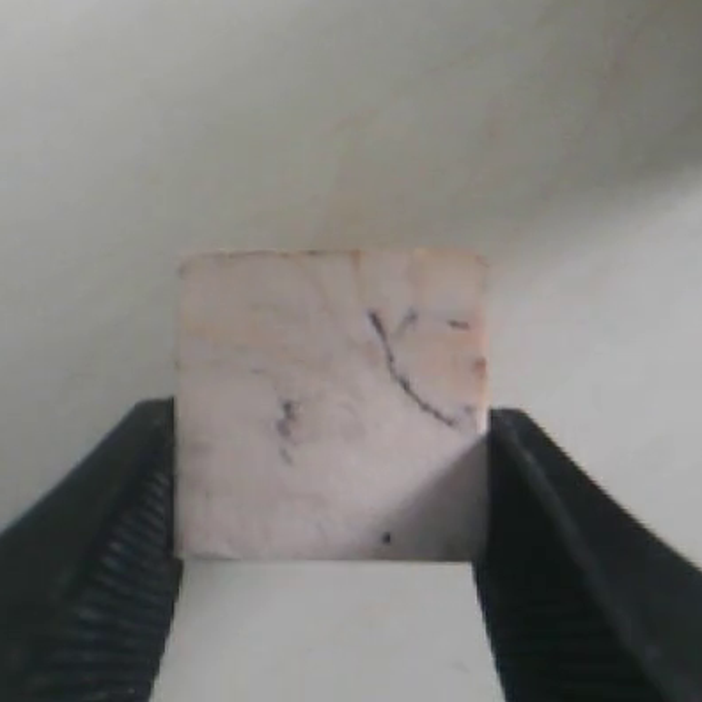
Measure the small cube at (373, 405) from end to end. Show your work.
Real size ≈ 3.8 cm
Edges: (178, 405), (486, 405)
Size in pixels = 486 - 178 = 308 px
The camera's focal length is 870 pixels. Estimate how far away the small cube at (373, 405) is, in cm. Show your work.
Depth = focal length × real size / size in pixels = 870 × 3.8 / 308 = 10.7 cm
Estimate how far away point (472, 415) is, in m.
0.11
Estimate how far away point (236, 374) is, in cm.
10.9
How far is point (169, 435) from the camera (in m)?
0.11
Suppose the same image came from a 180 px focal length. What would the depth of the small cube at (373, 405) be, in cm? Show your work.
Depth = focal length × real size / size in pixels = 180 × 3.8 / 308 = 2.2 cm
